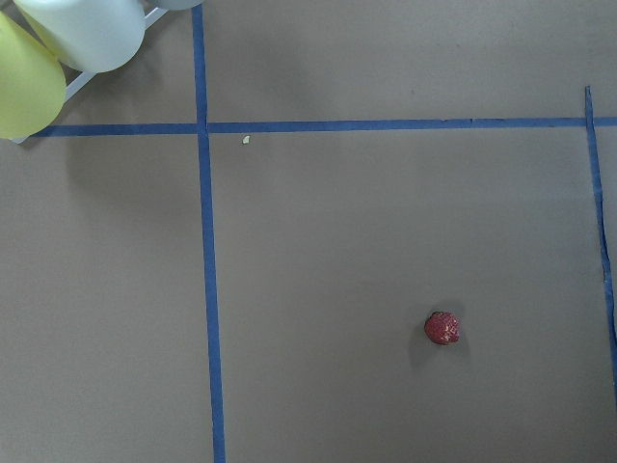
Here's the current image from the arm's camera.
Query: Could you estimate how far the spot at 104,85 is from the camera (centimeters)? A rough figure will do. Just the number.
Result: 40
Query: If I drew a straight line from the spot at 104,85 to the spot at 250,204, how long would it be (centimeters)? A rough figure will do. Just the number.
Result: 17
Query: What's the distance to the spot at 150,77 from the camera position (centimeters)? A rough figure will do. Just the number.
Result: 41
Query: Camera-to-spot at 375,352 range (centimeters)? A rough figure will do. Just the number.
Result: 42
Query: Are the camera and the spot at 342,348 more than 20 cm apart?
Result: Yes.
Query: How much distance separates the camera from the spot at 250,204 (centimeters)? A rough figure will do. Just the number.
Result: 41
